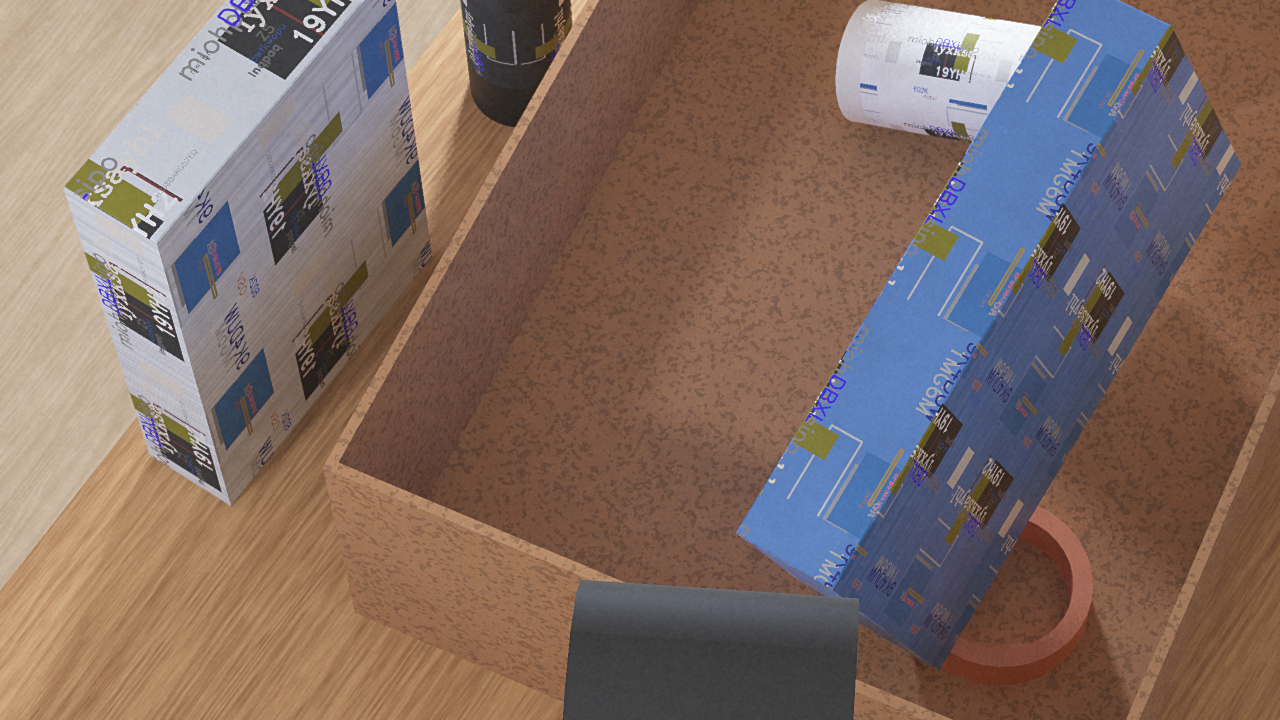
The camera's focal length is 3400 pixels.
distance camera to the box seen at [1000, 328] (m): 1.6
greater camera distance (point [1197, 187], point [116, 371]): point [116, 371]
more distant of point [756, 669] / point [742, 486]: point [742, 486]
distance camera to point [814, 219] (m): 1.9
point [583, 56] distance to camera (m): 1.8
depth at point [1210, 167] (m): 1.7
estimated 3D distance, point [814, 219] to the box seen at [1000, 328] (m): 0.3
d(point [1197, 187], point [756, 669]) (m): 0.5
